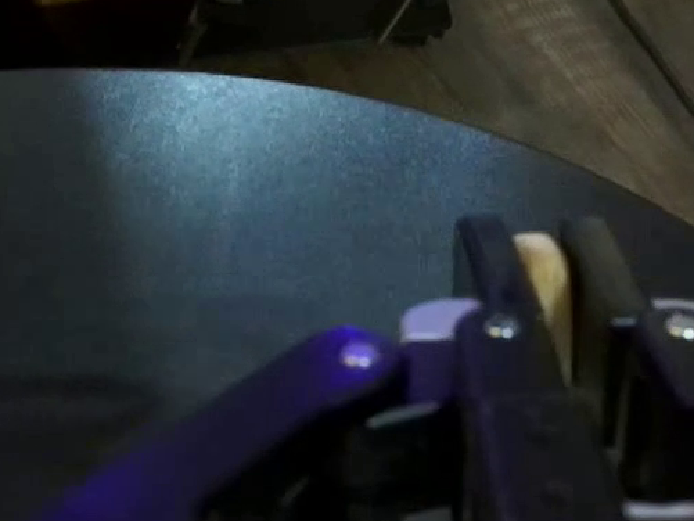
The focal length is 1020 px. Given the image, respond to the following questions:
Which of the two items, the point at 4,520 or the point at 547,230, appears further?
the point at 547,230

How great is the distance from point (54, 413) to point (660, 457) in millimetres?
316

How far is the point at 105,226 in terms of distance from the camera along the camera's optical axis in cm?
40.9

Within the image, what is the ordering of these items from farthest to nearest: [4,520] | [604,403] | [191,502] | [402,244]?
[402,244] → [4,520] → [604,403] → [191,502]

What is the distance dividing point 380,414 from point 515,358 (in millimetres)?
18

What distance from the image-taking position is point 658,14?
1276 mm

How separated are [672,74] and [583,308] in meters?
1.204

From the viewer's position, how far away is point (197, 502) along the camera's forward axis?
9.8 centimetres

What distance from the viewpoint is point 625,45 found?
1.263m

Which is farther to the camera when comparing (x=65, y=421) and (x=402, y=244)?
(x=402, y=244)

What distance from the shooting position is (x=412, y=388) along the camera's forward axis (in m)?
0.126

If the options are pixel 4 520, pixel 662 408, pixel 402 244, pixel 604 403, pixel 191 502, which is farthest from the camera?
pixel 402 244

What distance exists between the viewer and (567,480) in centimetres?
9.4

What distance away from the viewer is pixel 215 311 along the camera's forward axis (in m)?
0.417

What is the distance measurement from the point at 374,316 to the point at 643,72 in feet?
3.106

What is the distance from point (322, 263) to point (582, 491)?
33.6cm

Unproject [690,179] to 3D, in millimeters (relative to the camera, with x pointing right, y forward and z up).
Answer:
(432, 1270, 102)

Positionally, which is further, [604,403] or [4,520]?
[4,520]

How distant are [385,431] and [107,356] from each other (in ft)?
0.999

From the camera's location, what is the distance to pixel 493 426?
0.334ft

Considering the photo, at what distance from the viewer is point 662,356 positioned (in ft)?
0.412

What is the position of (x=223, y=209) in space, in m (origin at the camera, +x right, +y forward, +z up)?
(-0.051, 0.420, 0.021)

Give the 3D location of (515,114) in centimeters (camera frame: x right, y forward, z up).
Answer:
(20.5, 122.4, 17.8)
